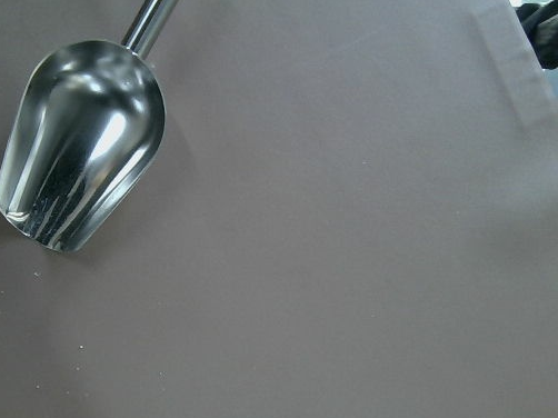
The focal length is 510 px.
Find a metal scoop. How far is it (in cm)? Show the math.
Pixel: (81, 145)
Opposite edges: (26, 88), (163, 135)
Span in the image = √((163 - 26)² + (135 - 88)²) = 145 px
True span ≈ 9.5 cm
Distance = focal length · true span / span in the image = 510 · 9.5 / 145 = 33.4 cm
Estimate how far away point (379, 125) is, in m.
0.39
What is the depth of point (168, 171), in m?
0.38
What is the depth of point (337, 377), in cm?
38.7
